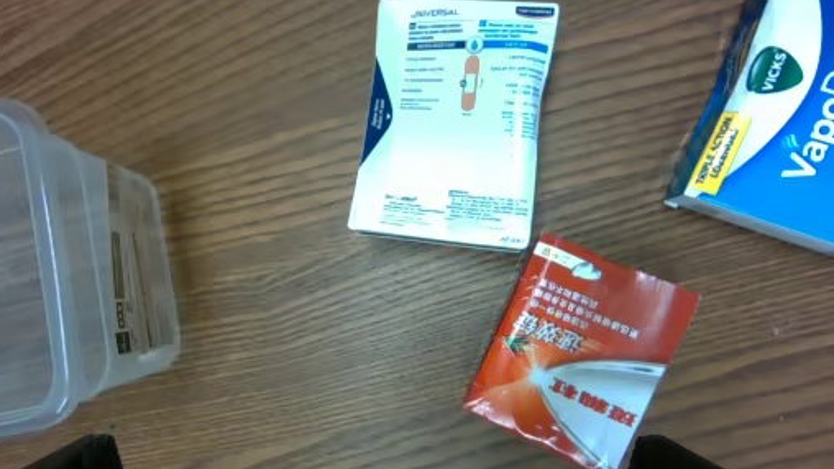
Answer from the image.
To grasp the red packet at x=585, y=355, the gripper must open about 0.068 meters.
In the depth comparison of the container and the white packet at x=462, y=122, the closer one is the white packet.
